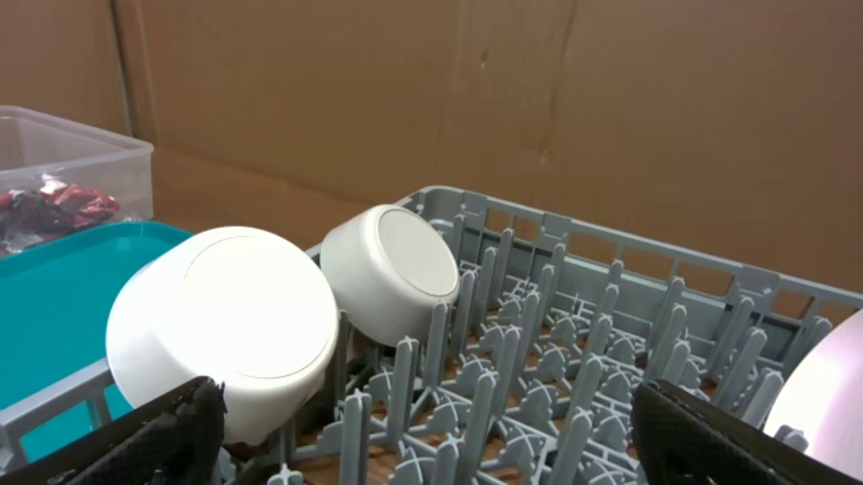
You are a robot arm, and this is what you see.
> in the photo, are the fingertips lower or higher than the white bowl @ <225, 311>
In the photo, the fingertips appear lower than the white bowl @ <225, 311>.
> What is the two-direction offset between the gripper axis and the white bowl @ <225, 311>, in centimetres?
It's 10.3 centimetres to the left and 5.4 centimetres down.
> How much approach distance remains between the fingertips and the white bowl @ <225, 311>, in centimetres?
11.4 centimetres along the approach axis.
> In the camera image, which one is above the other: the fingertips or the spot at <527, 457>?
In the camera image, the fingertips are above the spot at <527, 457>.
